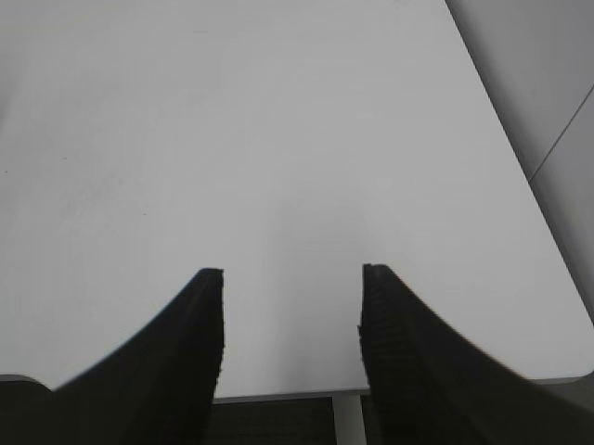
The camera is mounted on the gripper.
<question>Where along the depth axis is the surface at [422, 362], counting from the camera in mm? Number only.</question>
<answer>76</answer>
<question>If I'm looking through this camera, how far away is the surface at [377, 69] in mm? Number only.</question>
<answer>554</answer>
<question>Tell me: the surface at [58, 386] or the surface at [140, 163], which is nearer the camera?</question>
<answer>surface at [58, 386]</answer>
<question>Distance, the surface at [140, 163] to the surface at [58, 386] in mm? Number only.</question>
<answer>211</answer>
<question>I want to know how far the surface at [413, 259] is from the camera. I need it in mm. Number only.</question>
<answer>399</answer>
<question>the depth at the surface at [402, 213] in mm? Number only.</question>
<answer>427</answer>
